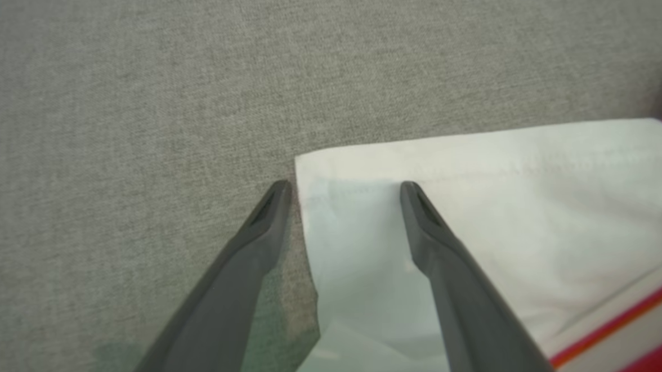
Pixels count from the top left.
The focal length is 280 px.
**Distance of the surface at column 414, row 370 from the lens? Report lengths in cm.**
~8.7 centimeters

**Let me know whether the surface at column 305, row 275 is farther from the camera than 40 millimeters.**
Yep

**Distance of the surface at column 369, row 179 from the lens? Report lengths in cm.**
~9.9 centimeters

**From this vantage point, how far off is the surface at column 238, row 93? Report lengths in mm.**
~104 millimeters

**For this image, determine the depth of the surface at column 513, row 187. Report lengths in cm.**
~9.9 centimeters

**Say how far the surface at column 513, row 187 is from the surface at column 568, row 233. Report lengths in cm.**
~2.5 centimeters

